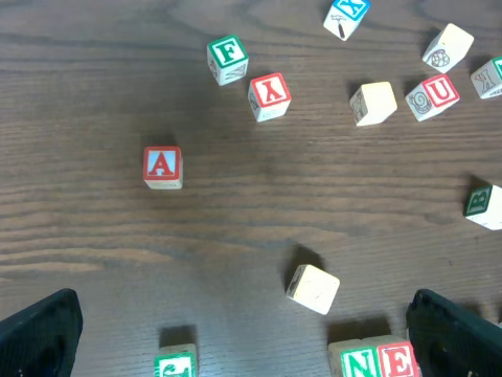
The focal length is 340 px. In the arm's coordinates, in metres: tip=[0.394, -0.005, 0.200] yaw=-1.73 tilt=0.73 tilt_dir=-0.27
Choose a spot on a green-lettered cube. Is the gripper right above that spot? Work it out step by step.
Green-lettered cube: at (501, 74)
Spot straight below the gripper: (216, 291)
Gap right in the picture: about 0.278 m
Gap up in the picture: about 0.210 m
Picture right, in the arm's axes = (cos(yaw), sin(yaw)) = (cos(-1.73), sin(-1.73)) = (-0.159, -0.987)
Picture up, in the arm's axes = (-sin(yaw), cos(yaw)) = (0.987, -0.159)
Move = gap right * picture right + gap up * picture up = 0.278 * (-0.159, -0.987) + 0.210 * (0.987, -0.159) = (0.163, -0.308) m
New position = tip + move = (0.394, -0.005) + (0.163, -0.308) = (0.557, -0.313) m
Length of the move = sqrt(0.163^2 + (-0.308)^2) = 0.348 m
Lined up (within 0.02 m)? 0.348 >= 0.02, so no
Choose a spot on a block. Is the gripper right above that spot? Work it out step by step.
Block: at (450, 46)
Spot straight below the gripper: (216, 291)
Gap right in the picture: about 0.229 m
Gap up in the picture: about 0.238 m
Picture right, in the arm's axes = (cos(yaw), sin(yaw)) = (cos(-1.73), sin(-1.73)) = (-0.159, -0.987)
Picture up, in the arm's axes = (-sin(yaw), cos(yaw)) = (0.987, -0.159)
Move = gap right * picture right + gap up * picture up = 0.229 * (-0.159, -0.987) + 0.238 * (0.987, -0.159) = (0.198, -0.264) m
New position = tip + move = (0.394, -0.005) + (0.198, -0.264) = (0.592, -0.269) m
Length of the move = sqrt(0.198^2 + (-0.264)^2) = 0.330 m
Lined up (within 0.02 m)? 0.330 >= 0.02, so no
